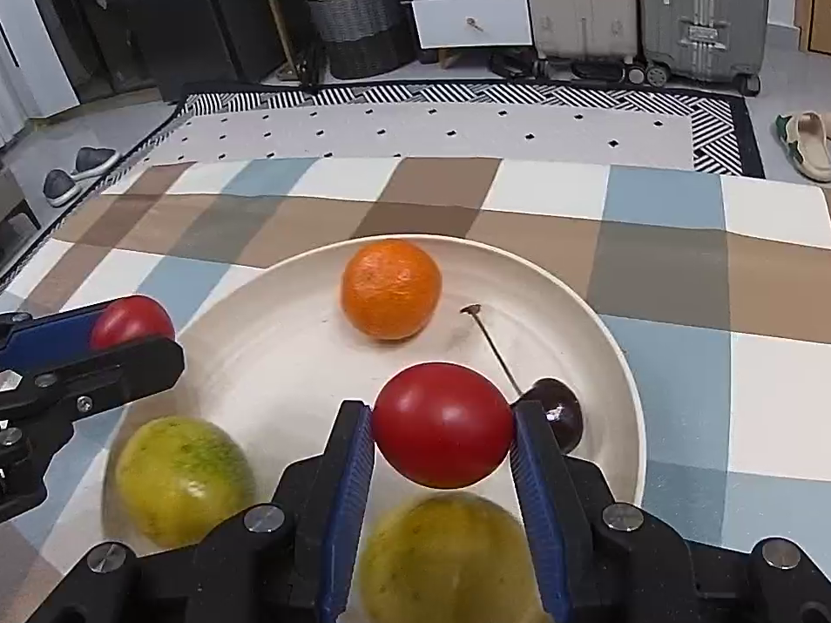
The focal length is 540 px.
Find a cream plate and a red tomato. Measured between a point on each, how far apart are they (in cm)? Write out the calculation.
Cream plate: at (276, 353), depth ≈ 23.2 cm
Red tomato: at (441, 423), depth ≈ 11.0 cm
Difference across the image ≈ 7.4 cm
Depth difference = 23.2 - 11.0 = 12.2 cm
Straight-line distance = sqrt(difference across the image^2 + depth difference^2) = sqrt(7.4^2 + 12.2^2) = 14.3 cm
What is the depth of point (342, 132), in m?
1.379
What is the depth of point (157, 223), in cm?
35.1
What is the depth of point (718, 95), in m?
1.224
